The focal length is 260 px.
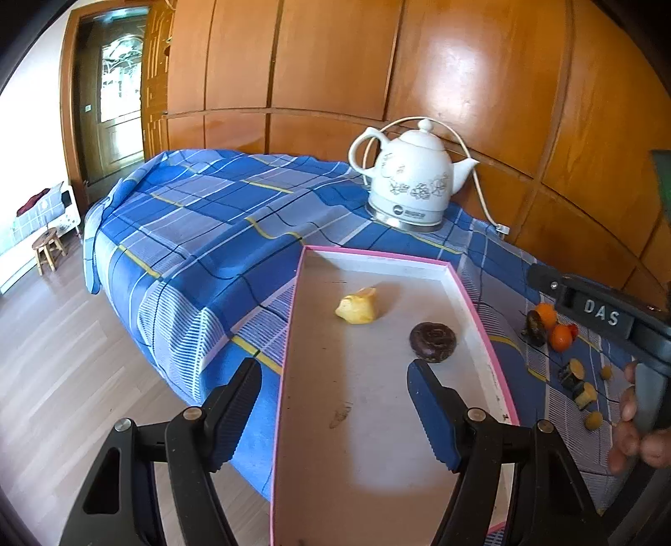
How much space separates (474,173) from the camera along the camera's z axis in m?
0.41

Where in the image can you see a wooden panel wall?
(461, 63)

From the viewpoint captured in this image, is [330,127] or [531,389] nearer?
[531,389]

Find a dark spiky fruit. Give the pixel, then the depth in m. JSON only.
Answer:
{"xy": [536, 328], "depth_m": 0.247}

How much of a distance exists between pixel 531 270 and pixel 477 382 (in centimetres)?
12.1

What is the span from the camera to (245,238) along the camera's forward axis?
33.7cm

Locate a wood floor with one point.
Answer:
(50, 357)

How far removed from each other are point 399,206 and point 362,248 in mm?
116

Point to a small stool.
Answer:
(43, 246)

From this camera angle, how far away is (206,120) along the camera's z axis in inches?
30.41

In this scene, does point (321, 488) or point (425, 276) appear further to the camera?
point (425, 276)

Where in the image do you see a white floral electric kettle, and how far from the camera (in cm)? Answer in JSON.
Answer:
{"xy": [413, 181], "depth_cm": 37.3}

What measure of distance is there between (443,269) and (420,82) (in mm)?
460

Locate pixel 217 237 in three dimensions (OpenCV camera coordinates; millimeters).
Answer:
(-157, -76, 321)

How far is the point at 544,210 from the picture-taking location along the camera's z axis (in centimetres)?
41.8

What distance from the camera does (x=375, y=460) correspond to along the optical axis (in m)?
0.16

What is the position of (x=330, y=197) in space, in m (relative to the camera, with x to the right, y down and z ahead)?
(-0.005, -0.183, 0.472)

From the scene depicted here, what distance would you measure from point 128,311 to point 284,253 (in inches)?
9.29

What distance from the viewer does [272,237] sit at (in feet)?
1.18

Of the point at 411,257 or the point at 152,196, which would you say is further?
the point at 152,196

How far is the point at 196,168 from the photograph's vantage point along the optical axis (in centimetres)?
58.5

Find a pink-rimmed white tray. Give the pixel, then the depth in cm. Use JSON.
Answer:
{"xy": [461, 290], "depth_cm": 27.2}

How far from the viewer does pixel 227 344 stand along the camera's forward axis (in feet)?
0.73
